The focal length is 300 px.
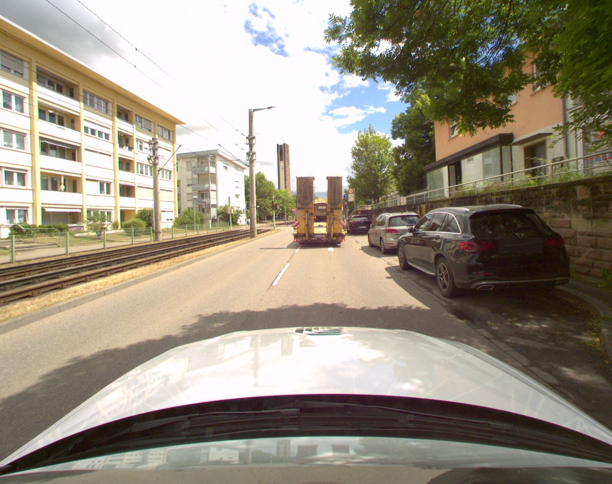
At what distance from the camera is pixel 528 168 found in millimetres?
11969

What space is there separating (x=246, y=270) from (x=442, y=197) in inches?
331

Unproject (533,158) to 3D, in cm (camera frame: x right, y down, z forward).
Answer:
(961, -347, 1186)

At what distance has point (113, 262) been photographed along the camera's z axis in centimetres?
1198

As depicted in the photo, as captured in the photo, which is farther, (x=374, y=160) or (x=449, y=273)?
(x=374, y=160)

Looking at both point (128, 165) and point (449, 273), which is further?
point (128, 165)

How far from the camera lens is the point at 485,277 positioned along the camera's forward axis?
4582 millimetres

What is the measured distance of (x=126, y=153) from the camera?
30700 mm

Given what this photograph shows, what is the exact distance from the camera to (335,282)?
6951 millimetres

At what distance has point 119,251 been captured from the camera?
1676cm

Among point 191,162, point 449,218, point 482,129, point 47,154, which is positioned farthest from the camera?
point 191,162

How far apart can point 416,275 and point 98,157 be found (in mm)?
31249

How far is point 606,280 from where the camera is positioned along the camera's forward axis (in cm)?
501

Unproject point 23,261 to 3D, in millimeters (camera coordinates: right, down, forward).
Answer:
(-11985, 755, 13092)

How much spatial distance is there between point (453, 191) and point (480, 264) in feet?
23.5

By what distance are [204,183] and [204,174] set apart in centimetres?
164

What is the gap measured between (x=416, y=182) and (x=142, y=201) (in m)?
29.0

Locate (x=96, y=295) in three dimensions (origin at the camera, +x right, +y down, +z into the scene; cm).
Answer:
(-401, 100, 595)

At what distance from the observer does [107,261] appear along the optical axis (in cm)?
1319

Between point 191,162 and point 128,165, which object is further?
point 191,162

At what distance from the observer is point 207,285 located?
696 cm

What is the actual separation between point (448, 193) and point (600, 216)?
243 inches

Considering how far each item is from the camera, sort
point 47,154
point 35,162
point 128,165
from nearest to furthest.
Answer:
point 35,162 → point 47,154 → point 128,165
